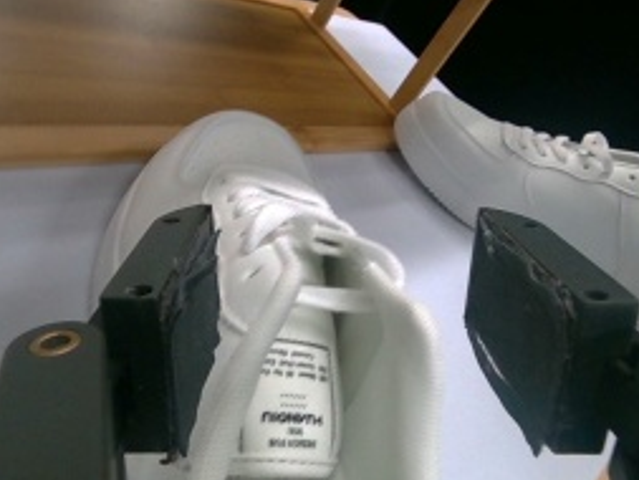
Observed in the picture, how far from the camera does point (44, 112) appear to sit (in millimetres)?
290

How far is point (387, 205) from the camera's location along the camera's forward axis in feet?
1.36

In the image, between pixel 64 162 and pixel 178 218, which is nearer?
pixel 178 218

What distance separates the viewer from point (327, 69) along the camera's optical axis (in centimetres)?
51.9

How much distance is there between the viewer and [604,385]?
3.14 inches

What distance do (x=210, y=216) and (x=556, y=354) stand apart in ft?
0.21

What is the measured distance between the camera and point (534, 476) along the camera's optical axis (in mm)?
297

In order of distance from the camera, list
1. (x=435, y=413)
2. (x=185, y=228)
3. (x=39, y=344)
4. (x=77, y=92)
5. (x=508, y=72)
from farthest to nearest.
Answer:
(x=508, y=72)
(x=77, y=92)
(x=435, y=413)
(x=185, y=228)
(x=39, y=344)

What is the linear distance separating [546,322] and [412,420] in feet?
0.29

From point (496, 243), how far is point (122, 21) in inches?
14.63

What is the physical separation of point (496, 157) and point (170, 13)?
27.8 centimetres

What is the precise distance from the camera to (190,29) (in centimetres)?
43.5

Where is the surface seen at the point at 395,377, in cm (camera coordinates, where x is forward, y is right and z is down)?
(17.3, 2.4, 4.4)

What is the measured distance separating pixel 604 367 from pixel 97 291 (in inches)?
7.91

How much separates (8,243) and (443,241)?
0.29 meters

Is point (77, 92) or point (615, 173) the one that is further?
point (615, 173)

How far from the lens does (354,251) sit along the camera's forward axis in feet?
0.63

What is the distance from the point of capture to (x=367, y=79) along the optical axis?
54.3 centimetres

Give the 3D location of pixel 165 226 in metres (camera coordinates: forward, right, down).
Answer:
(0.099, -0.028, -0.002)

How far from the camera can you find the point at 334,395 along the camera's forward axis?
0.19 m

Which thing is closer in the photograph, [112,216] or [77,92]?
[112,216]

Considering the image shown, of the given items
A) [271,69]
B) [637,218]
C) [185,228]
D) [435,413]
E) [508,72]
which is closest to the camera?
[185,228]

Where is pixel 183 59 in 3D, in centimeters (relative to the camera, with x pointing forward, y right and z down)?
(39.8, -9.9, -13.0)
